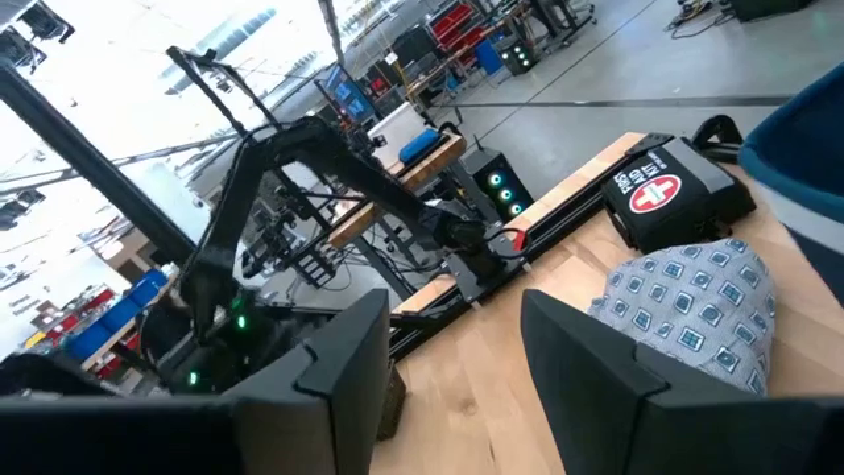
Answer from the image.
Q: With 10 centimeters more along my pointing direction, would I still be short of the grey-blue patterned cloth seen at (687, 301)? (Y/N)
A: Y
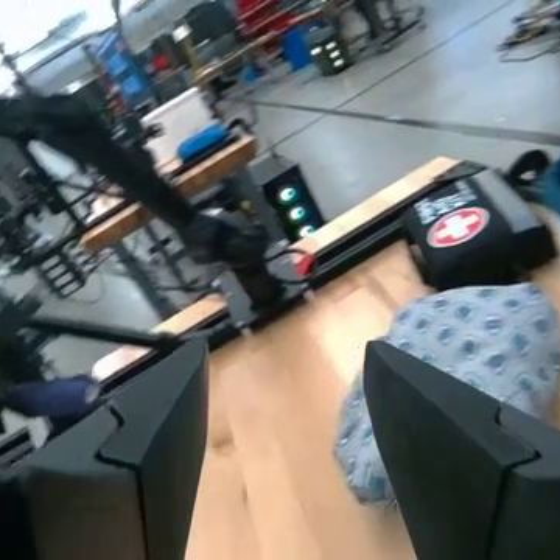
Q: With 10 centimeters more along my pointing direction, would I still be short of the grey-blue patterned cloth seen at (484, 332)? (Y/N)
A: Y
